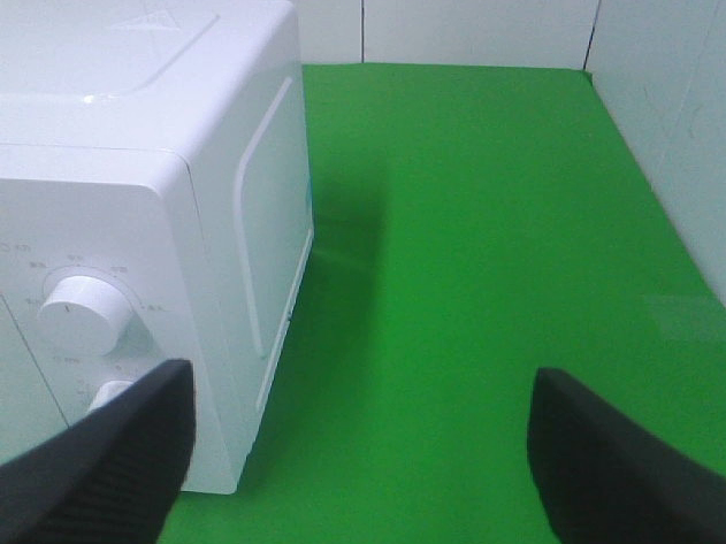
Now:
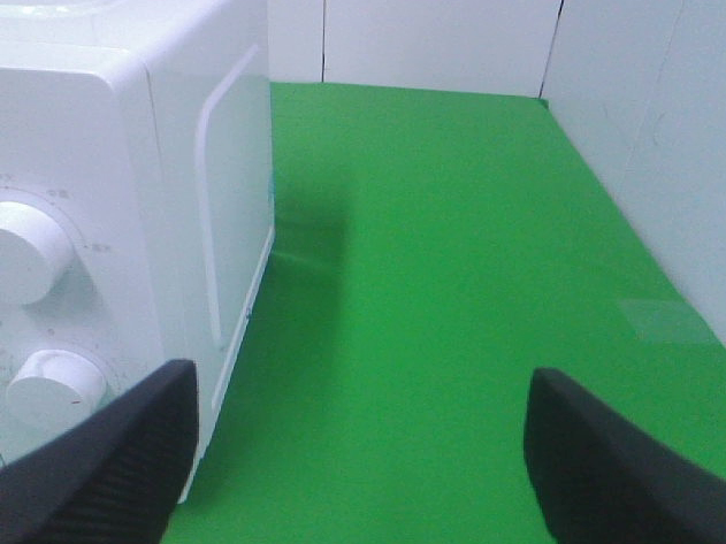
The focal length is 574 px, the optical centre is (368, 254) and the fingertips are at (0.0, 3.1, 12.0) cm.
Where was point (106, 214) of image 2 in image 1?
[157, 284]
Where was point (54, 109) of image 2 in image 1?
[112, 210]
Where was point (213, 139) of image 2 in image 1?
[249, 188]
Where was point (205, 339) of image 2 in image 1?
[247, 353]
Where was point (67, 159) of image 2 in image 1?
[124, 245]
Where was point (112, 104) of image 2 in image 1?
[159, 205]
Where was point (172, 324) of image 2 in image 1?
[216, 359]
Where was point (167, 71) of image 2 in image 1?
[205, 155]
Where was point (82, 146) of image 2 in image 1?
[136, 236]
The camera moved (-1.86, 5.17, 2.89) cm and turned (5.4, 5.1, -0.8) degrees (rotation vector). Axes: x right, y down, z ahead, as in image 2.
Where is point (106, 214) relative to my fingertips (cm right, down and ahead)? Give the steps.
Same point in image 1: (157, 284)
Lens distortion: small
With the camera's turn undone = (157, 284) rotated by (-5.4, -5.1, 0.8) degrees = (94, 337)
Shift in y = 337 - 214 = 123 px
Pixels from centre = 337 - 254 = 83 px
Depth = (focal length * move down - pixels from centre * move ahead) / shift = (574 * 5.17 - 83 * 2.89) / 123 = (2967.58 - 239.87) / 123 = 2727.71 / 123 = 22.2 cm
Right of the camera = (x - centre x) * depth / focal length = (106 - 368) * 22.2 / 574 = -10.1 cm
Down from the camera = (y - centre y) * depth / focal length = (214 - 254) * 22.2 / 574 = -1.5 cm
From the fingertips = (right, down, depth) - fingertips = (-10.1, -1.5, 22.2) - (0.0, 3.1, 12.0) = (-10.1, -4.6, 10.2) cm
Would the fingertips close on that exact spot? no
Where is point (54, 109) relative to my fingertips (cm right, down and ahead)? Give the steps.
Same point in image 1: (112, 210)
Lens distortion: small
With the camera's turn undone = (112, 210) rotated by (-5.4, -5.1, 0.8) degrees = (49, 259)
Shift in y = 259 - 109 = 150 px
Pixels from centre = 259 - 254 = 5 px
Depth = (focal length * move down - pixels from centre * move ahead) / shift = (574 * 5.17 - 5 * 2.89) / 150 = (2967.58 - 14.45) / 150 = 2953.13 / 150 = 19.7 cm
Right of the camera ~ -10.6 cm
Down from the camera ~ -4.9 cm
From the fingertips = (right, down, depth) - fingertips = (-10.6, -4.9, 19.7) - (0.0, 3.1, 12.0) = (-10.6, -8.0, 7.7) cm
Would the fingertips close on that exact spot? no
